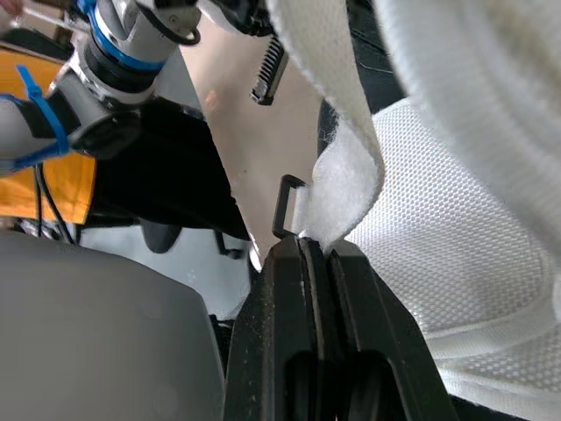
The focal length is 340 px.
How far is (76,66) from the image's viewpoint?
271 millimetres

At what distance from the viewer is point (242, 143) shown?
0.952ft

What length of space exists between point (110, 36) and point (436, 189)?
24.1 centimetres

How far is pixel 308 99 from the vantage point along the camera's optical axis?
23.1cm

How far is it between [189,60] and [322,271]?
0.393m

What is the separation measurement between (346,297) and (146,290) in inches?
10.01

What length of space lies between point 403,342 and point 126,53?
0.890 feet

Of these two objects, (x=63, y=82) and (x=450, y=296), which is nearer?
(x=450, y=296)

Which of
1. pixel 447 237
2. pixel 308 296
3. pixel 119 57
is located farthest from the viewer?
pixel 119 57

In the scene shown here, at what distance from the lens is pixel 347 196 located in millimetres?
76

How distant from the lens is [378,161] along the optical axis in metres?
0.067

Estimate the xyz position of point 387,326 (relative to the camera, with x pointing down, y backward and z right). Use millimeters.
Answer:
(21, -62, 19)

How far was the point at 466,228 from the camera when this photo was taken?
112mm

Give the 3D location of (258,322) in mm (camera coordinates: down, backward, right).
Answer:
(20, -62, -4)

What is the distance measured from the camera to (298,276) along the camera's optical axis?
6.7 centimetres

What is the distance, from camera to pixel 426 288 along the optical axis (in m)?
0.114

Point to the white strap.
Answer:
(346, 132)

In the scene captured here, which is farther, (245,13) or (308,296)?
(245,13)
